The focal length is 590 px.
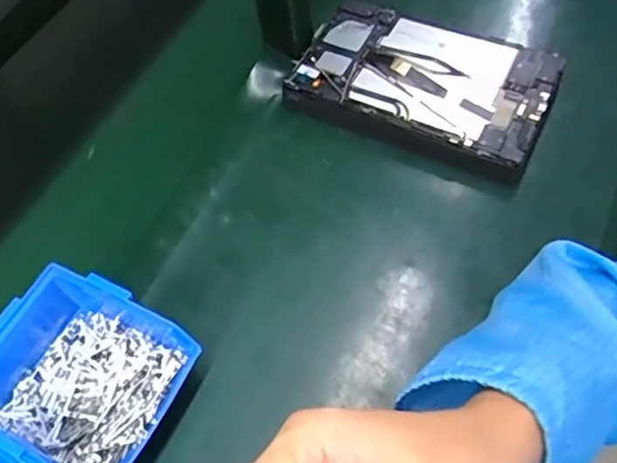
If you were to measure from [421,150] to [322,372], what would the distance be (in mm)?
227

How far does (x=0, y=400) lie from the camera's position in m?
0.462

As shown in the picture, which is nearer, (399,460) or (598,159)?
(399,460)

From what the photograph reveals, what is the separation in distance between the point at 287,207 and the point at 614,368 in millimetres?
317

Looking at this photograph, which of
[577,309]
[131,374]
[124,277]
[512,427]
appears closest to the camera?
[512,427]

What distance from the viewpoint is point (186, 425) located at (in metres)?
0.429

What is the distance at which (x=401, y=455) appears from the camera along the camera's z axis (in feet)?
0.696

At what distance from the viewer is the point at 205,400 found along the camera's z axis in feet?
1.441

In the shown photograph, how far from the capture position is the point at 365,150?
0.572m

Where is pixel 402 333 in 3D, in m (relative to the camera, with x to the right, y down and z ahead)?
(0.075, 0.082, 0.477)

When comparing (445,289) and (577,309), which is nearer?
(577,309)

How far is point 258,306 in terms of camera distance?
1.611ft

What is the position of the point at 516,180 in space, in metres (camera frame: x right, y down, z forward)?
(0.194, -0.048, 0.553)

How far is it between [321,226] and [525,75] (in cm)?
24.2

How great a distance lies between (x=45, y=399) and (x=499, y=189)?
42.0 centimetres

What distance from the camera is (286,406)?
0.447 metres

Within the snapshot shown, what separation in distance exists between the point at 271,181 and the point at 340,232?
0.086 metres

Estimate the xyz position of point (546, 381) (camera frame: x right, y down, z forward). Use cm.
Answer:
(10.5, 6.6, 26.3)

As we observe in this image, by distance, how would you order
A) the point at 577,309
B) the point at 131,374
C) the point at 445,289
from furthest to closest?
the point at 445,289 > the point at 131,374 > the point at 577,309

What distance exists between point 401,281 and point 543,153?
199mm

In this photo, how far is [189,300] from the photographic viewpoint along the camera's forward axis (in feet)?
1.645

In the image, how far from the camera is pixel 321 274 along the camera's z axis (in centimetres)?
51.1
